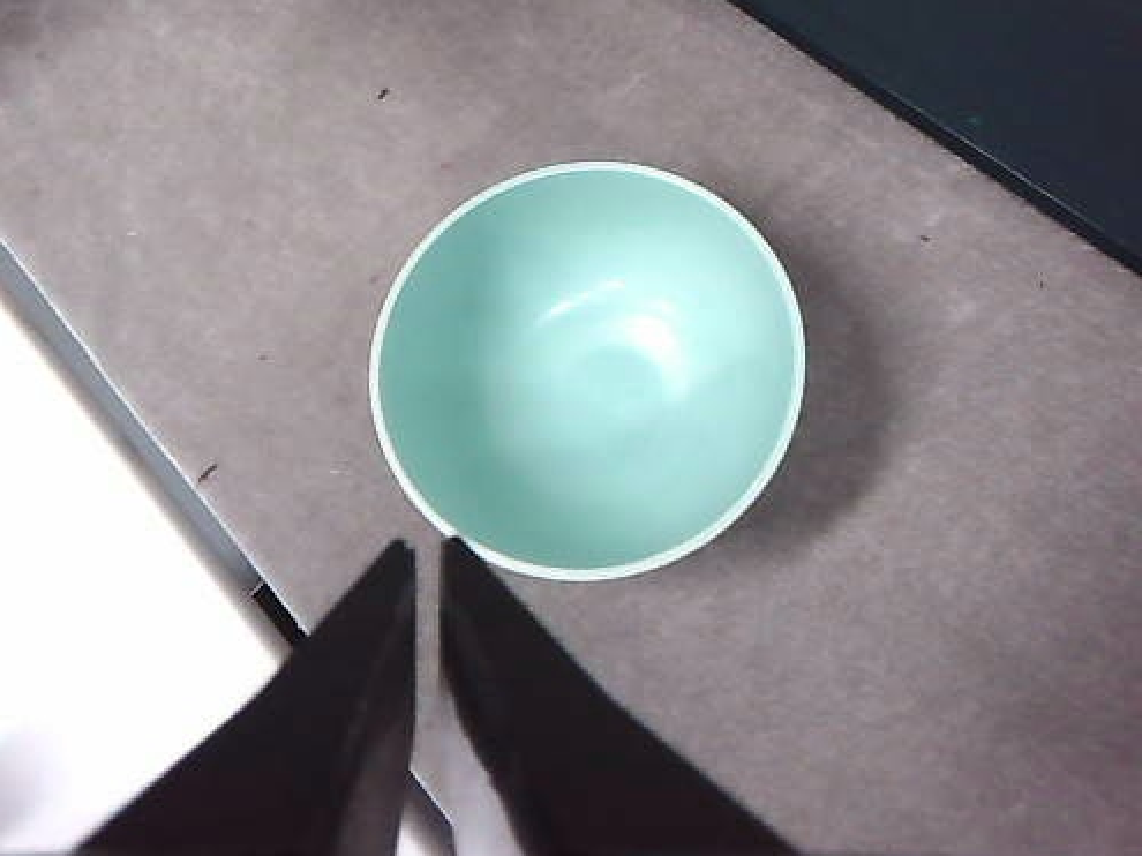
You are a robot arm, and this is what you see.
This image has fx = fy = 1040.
<question>Is the width of the teal bowl above 200 mm? Answer yes or no.</question>
<answer>No.</answer>
